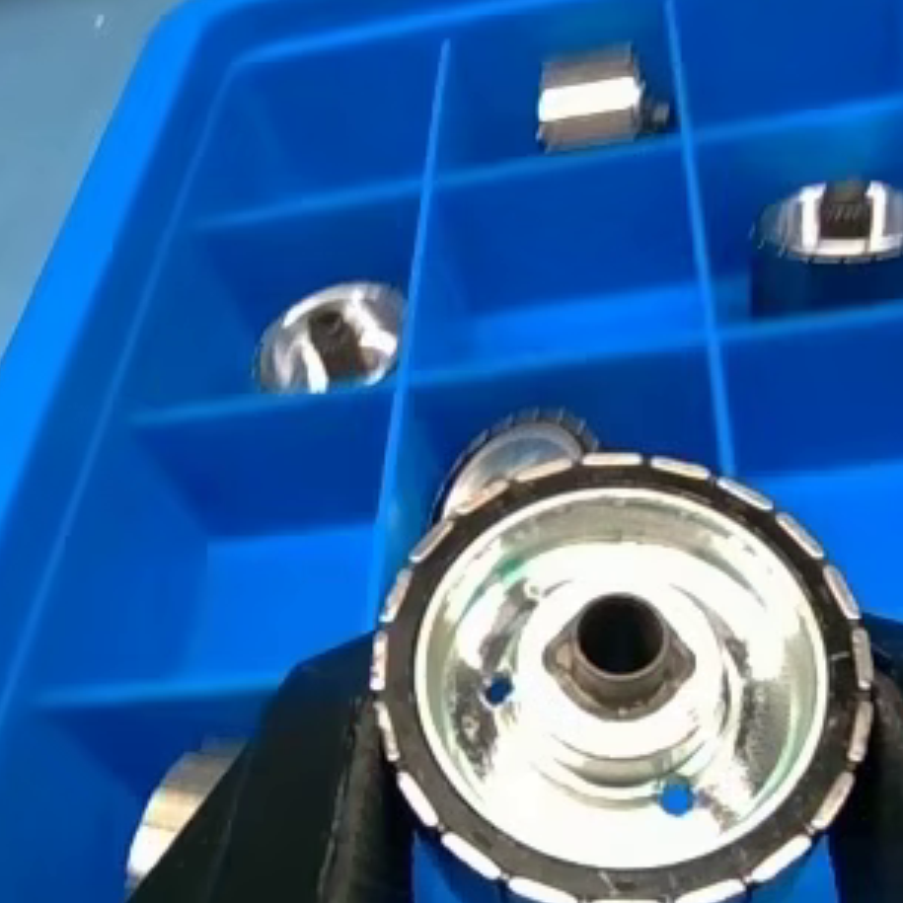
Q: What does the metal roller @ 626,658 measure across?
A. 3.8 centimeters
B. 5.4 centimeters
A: A
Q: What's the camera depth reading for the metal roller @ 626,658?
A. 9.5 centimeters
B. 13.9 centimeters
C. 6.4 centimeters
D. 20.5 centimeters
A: A
